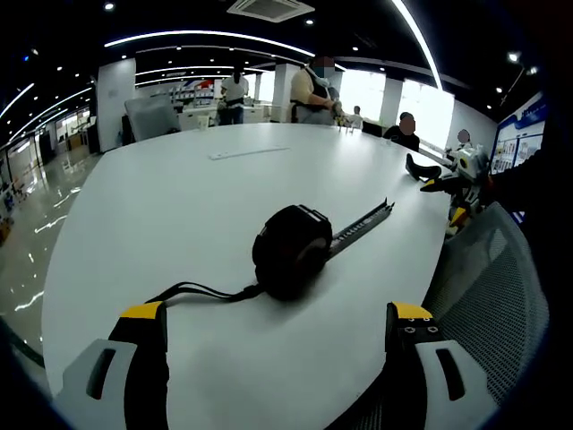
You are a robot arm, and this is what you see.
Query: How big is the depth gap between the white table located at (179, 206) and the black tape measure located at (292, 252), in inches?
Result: 6.1
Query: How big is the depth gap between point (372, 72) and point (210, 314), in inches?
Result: 147.5
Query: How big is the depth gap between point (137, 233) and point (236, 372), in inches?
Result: 4.7
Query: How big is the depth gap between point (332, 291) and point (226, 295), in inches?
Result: 1.1
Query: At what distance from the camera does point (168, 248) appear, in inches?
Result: 9.1
